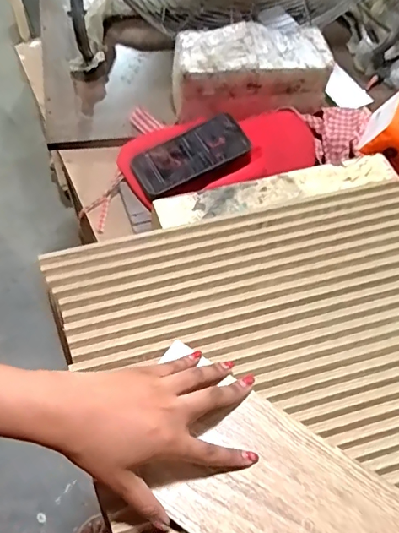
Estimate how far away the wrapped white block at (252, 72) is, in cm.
72.4
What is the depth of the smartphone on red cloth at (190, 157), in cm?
67.9
